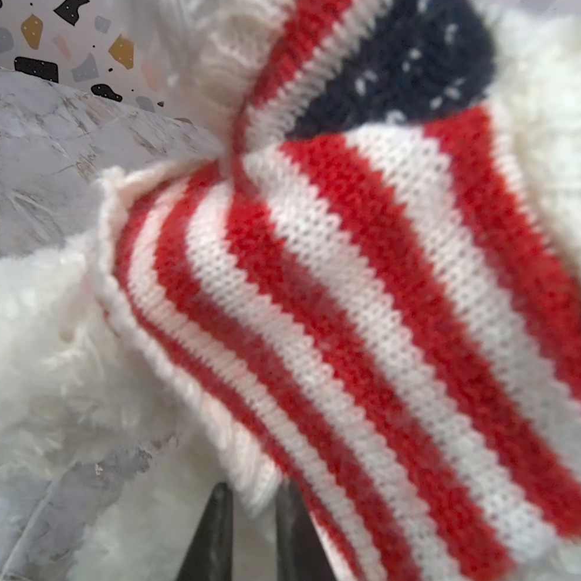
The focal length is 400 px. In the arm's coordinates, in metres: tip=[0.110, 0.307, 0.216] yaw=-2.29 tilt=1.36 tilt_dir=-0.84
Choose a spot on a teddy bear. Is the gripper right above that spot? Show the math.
Teddy bear: pixel (478, 281)
Spot straight below the gripper: (251, 502)
Error right in the image ≈ 0.009 m
Error up in the image ≈ 0.012 m
Image right, in the arm's axes = (cos(yaw), sin(yaw)) = (cos(-2.29), sin(-2.29)) = (-0.659, -0.752)
Image up, in the arm's axes = (-sin(yaw), cos(yaw)) = (0.752, -0.659)
Move = error right * image right + error up * image up = 0.009 * (-0.659, -0.752) + 0.012 * (0.752, -0.659) = (0.003, -0.015) m
Goal = tip + move = (0.110, 0.307) + (0.003, -0.015) = (0.113, 0.292) m
Distance to move = sqrt(0.003^2 + (-0.015)^2) = 0.015 m
Lined up (within 0.02 m)? 0.015 < 0.02, so yes
